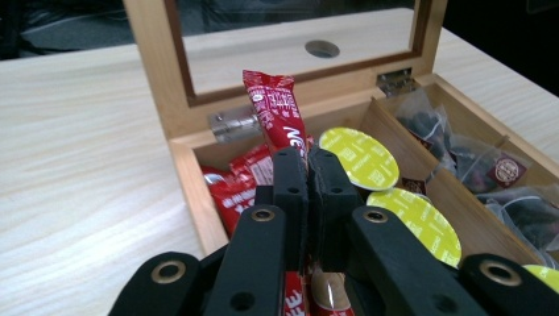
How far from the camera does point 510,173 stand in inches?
7.59

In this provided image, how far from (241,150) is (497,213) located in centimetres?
16.5

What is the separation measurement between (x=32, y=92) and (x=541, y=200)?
44.0 centimetres

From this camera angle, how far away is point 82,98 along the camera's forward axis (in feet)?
0.964

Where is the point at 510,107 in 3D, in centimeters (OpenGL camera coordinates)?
(29.0, 6.4, -35.6)

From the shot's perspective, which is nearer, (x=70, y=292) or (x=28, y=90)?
(x=70, y=292)

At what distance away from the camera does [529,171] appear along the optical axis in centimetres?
19.3

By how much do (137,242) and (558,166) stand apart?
0.291 m

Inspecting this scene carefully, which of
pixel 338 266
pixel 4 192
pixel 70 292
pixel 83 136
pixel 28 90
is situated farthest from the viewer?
pixel 28 90

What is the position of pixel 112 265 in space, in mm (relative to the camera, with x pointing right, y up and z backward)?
(-113, -73, -192)

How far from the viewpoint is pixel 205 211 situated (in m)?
0.143

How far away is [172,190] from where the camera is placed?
0.234 meters

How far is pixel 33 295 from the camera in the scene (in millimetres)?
176

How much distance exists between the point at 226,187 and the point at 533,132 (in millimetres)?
368

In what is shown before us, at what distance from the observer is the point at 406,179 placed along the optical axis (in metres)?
0.200

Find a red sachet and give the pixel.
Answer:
(276,109)

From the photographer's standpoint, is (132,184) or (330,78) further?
(132,184)

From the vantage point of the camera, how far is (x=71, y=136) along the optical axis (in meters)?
0.260
